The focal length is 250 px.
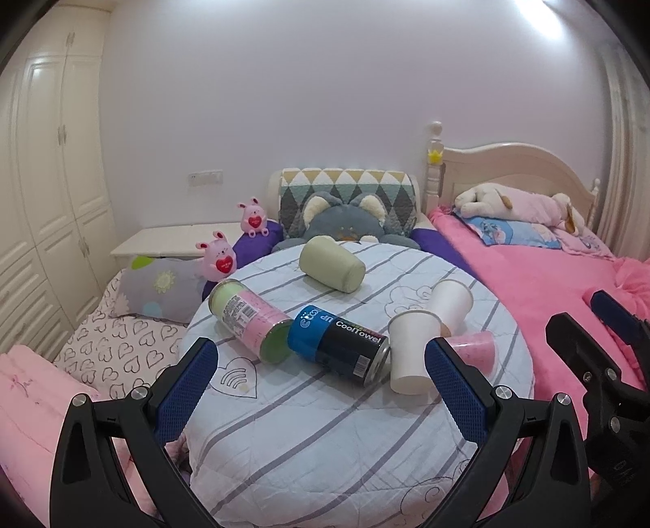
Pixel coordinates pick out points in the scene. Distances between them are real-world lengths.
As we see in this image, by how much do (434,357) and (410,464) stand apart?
17.8 centimetres

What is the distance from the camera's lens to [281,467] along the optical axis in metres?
0.183

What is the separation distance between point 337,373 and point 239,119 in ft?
4.441

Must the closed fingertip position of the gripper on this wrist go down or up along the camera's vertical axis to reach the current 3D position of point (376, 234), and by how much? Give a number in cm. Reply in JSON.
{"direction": "up", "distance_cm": 17.6}

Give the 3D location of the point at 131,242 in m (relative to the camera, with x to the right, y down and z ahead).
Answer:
(-1.242, -0.166, 1.310)

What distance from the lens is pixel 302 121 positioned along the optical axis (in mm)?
1144

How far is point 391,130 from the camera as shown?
1131 millimetres

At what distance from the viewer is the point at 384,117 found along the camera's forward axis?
1.099 meters

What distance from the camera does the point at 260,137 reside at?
3.932ft

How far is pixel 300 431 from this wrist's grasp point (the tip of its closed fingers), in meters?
0.164

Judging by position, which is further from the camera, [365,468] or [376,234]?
[376,234]

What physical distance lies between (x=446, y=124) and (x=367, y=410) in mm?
1408

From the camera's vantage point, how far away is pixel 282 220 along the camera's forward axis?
1182mm

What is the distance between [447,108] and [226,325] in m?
1.431

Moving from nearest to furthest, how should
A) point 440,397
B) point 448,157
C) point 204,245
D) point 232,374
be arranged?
point 440,397 → point 232,374 → point 204,245 → point 448,157

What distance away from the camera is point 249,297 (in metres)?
0.322

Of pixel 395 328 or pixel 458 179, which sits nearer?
pixel 395 328

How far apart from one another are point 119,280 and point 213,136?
1001 millimetres

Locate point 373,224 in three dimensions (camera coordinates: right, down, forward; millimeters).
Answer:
(230, -186, 1050)

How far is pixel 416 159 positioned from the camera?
1.199 metres

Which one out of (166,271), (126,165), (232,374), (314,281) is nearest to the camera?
(232,374)

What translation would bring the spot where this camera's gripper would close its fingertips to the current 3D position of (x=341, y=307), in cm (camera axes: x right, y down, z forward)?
(3.7, 3.0, 27.5)

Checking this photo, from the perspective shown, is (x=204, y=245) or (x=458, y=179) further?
(x=458, y=179)

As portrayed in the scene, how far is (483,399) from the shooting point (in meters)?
0.061

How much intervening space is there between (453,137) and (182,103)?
62.21 inches

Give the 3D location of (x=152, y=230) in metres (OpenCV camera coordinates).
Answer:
(-1.190, -0.265, 1.483)

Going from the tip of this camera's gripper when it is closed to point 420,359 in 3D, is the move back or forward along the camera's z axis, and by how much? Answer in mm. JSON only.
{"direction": "forward", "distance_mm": 113}
